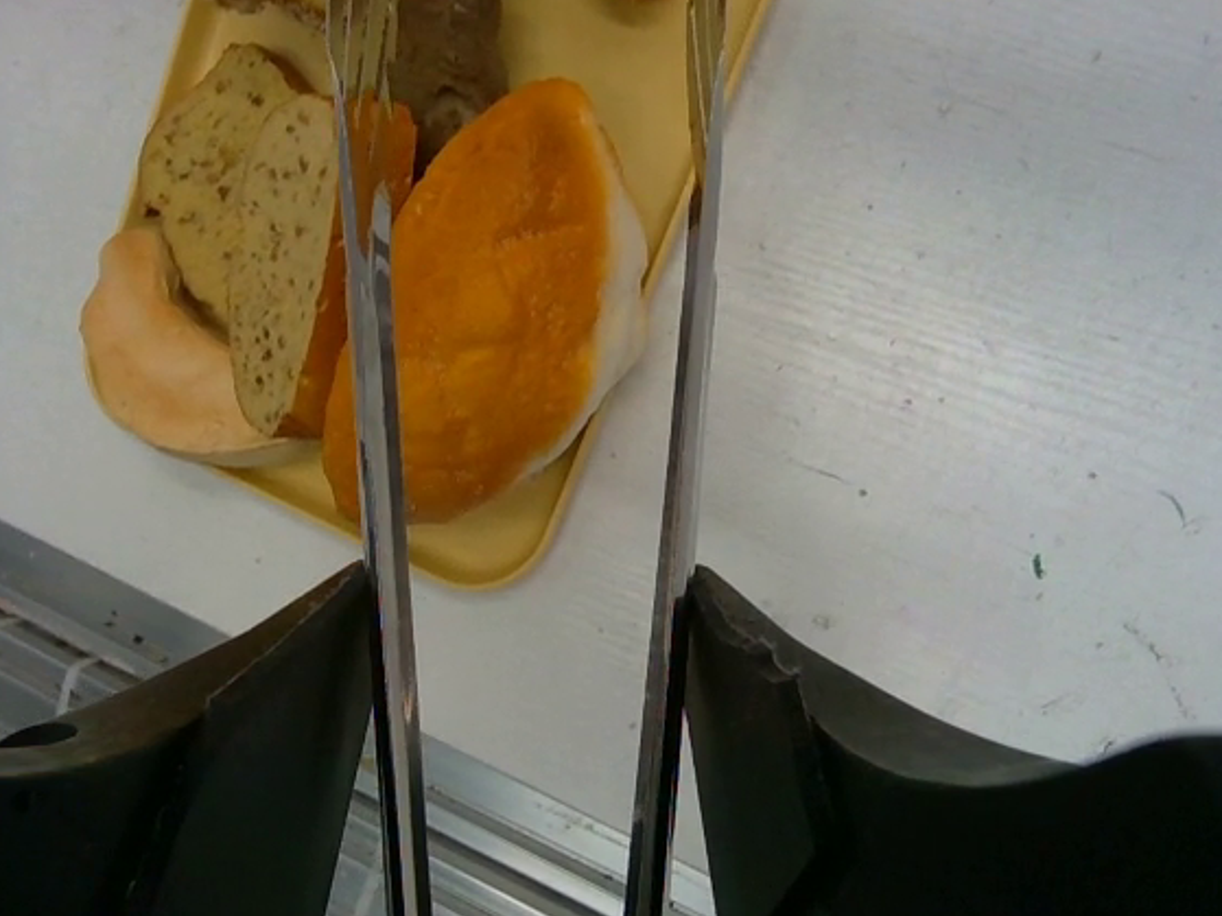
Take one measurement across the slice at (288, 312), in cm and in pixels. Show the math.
True size ≈ 10.3 cm
Edges: (288, 103), (288, 433)
Size in pixels = 433 − 103 = 330 px
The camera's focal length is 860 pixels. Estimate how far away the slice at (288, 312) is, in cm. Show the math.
Distance = focal length × true size / size in pixels = 860 × 10.3 / 330 = 26.8 cm
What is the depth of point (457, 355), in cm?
23.6
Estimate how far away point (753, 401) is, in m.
0.308
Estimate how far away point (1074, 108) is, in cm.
27.6
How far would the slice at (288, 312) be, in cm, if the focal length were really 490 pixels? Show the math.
Distance = focal length × true size / size in pixels = 490 × 10.3 / 330 = 15.3 cm
